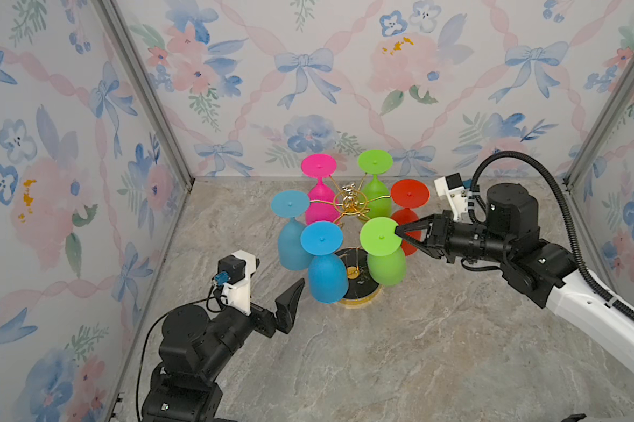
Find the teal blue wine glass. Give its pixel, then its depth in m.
(290, 204), 0.772 m
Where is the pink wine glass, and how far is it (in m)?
(323, 205), 0.776 m
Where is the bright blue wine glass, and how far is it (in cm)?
(328, 274), 77.4 cm
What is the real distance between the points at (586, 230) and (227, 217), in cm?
104.2
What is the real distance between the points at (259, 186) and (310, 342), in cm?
52.2
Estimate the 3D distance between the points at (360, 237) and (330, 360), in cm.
33.5
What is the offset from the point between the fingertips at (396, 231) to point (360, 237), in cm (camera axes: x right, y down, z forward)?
-6.3, 1.2, 0.6
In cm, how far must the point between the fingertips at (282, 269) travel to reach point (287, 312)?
10.1
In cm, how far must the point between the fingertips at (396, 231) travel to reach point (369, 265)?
12.6
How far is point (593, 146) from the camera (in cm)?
113.4
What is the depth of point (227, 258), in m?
0.568
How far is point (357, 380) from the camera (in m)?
0.858
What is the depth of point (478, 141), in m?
1.170
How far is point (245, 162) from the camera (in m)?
1.223
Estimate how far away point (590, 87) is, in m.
1.029
